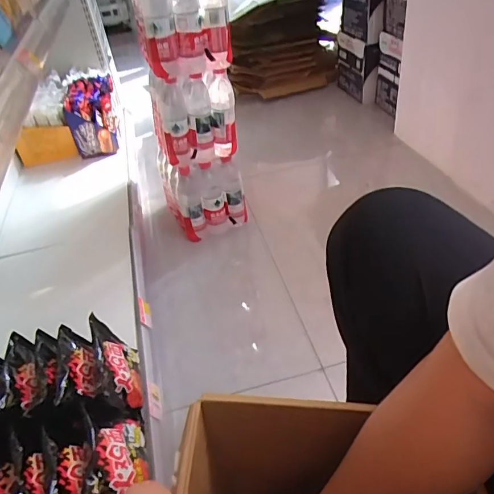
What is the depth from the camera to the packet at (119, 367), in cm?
71.5
